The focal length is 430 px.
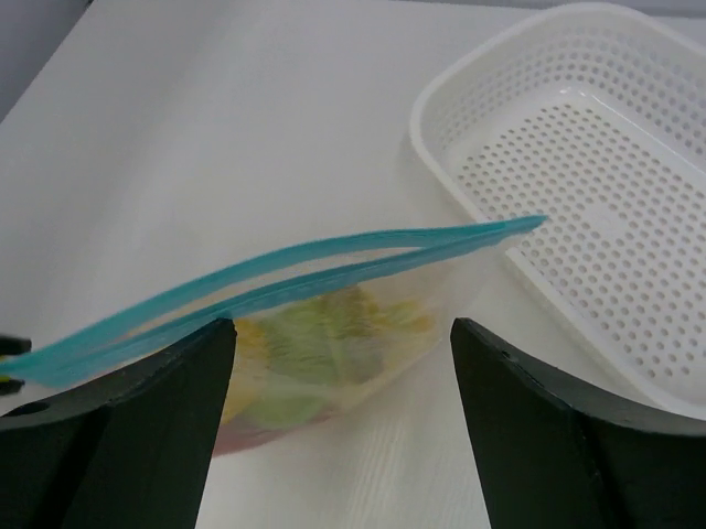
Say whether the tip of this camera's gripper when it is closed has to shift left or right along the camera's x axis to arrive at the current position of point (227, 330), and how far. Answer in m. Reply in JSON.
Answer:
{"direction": "left", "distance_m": 0.037}

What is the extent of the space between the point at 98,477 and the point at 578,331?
0.286m

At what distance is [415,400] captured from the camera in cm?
36.5

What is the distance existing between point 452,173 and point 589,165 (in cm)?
13.0

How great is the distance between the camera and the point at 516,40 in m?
0.398

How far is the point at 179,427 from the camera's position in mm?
100

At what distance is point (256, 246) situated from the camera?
45.9cm

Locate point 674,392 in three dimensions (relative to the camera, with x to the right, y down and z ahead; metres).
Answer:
(0.246, 0.095, 0.326)

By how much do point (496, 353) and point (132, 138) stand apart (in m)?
0.593

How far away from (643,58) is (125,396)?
48.1 cm

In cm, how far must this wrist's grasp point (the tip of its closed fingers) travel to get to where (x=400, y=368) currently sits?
23.9

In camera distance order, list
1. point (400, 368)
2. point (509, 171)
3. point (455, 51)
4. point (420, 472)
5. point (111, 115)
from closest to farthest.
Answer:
point (420, 472)
point (400, 368)
point (509, 171)
point (455, 51)
point (111, 115)

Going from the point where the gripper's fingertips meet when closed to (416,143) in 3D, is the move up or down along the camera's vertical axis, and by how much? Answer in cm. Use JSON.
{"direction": "up", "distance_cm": 12.6}

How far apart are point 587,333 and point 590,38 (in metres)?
0.299

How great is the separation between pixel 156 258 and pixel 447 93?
0.351 meters

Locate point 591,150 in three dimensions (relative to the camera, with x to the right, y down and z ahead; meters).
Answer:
(0.236, -0.116, 0.422)

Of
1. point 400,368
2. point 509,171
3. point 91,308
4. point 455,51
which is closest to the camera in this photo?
point 400,368

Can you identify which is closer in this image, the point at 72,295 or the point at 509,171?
the point at 509,171

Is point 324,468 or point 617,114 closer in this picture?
point 324,468

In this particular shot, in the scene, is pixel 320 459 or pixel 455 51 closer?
pixel 320 459

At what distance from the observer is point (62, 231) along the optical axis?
52.5cm

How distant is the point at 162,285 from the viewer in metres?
0.463

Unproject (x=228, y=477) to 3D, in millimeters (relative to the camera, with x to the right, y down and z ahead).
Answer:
(-107, 181, 370)

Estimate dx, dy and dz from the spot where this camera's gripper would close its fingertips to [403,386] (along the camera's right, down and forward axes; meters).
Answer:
(0.047, 0.082, 0.223)

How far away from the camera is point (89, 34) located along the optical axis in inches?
26.83

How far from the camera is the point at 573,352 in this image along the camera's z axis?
0.354m

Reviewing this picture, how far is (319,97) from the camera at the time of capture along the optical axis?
528 mm
